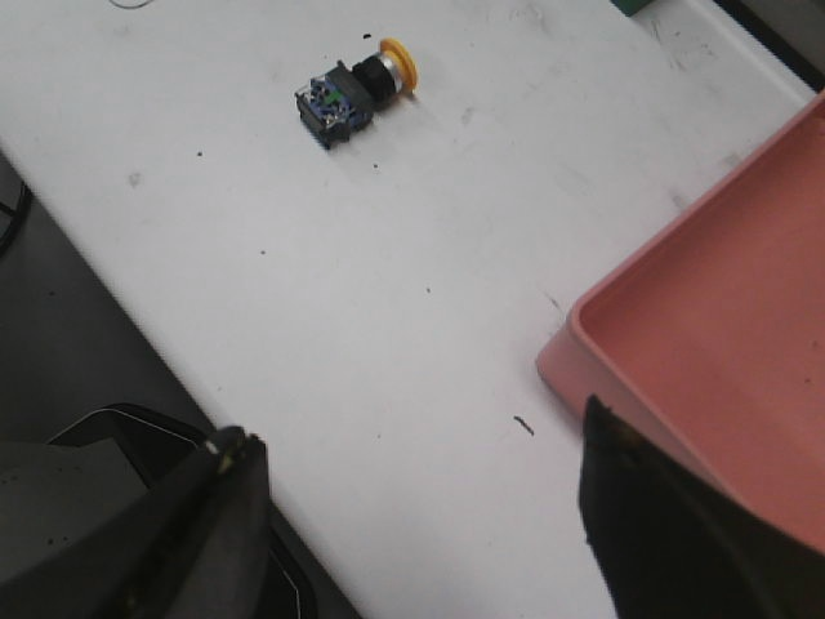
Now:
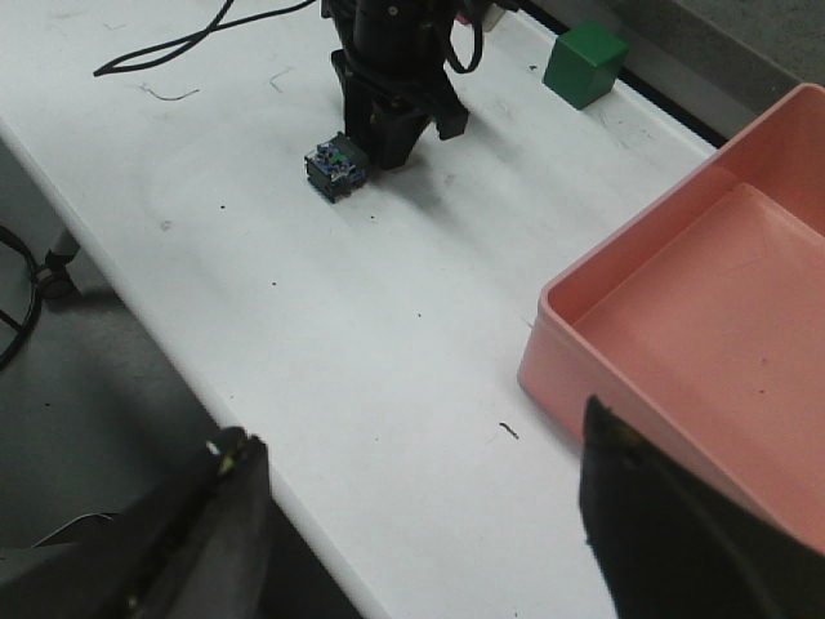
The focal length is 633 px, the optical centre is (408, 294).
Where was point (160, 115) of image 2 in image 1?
[120, 29]
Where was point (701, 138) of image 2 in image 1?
[774, 55]
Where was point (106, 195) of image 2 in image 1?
[62, 139]
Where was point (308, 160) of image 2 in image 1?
[299, 97]
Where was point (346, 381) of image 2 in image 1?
[345, 371]
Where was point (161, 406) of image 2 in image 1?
hidden
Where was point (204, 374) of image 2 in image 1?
[187, 364]
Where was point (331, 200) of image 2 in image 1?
[327, 146]
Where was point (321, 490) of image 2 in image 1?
[319, 498]
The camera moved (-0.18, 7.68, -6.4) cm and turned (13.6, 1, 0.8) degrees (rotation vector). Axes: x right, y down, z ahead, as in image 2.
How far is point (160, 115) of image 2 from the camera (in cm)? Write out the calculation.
Same point in image 1: (120, 29)
Lens distortion: small
Without the rotation = (120, 29) rotated by (-13.6, -1, -0.8) degrees = (123, 195)
Shift in y = 195 − 115 = 80 px
Pixels from centre = 195 − 294 = -99 px
Depth = (focal length × move down − pixels from centre × move ahead) ÷ shift = (633 × 7.68 − (-99) × (-6.4)) ÷ 80 = (4861.44 − 633.6) ÷ 80 = 4227.84 ÷ 80 = 52.8 cm
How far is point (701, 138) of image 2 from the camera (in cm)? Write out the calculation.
Same point in image 1: (774, 55)
Lens distortion: small
Without the rotation = (774, 55) rotated by (-13.6, -1, -0.8) degrees = (737, 212)
Shift in y = 212 − 138 = 74 px
Pixels from centre = 212 − 294 = -82 px
Depth = (focal length × move down − pixels from centre × move ahead) ÷ shift = (633 × 7.68 − (-82) × (-6.4)) ÷ 74 = (4861.44 − 524.8) ÷ 74 = 4336.64 ÷ 74 = 58.6 cm
